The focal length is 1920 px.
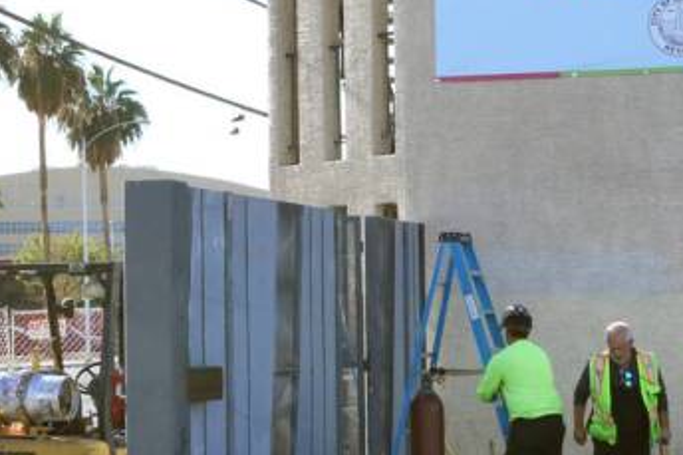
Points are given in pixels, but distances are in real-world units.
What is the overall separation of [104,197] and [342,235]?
64376mm

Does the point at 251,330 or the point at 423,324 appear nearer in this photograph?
the point at 251,330

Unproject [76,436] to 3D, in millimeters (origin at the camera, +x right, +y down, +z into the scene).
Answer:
(-1752, 1379, 12651)

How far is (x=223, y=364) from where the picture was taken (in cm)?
1285

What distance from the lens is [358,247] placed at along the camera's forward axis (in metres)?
16.2

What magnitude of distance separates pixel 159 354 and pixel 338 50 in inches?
350

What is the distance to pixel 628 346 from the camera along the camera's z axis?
49.0 feet

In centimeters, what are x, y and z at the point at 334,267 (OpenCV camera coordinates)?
(-6, 32, 1546)

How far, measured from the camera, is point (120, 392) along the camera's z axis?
1351cm

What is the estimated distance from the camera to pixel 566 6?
726 inches

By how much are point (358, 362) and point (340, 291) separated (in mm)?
826

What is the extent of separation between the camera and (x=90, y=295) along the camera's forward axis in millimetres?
13281

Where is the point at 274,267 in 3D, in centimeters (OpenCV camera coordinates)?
(-49, 29, 1399)

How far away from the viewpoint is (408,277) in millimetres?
17930

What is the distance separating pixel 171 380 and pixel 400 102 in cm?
737

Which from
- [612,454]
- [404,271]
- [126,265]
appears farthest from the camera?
[404,271]

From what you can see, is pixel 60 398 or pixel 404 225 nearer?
pixel 60 398

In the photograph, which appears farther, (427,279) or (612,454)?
(427,279)

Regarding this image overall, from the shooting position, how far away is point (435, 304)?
61.0 ft

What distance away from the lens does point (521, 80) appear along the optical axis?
18424 millimetres

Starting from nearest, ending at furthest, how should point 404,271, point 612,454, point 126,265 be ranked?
point 126,265, point 612,454, point 404,271

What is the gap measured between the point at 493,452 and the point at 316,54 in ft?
17.1

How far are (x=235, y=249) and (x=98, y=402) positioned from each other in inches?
55.4
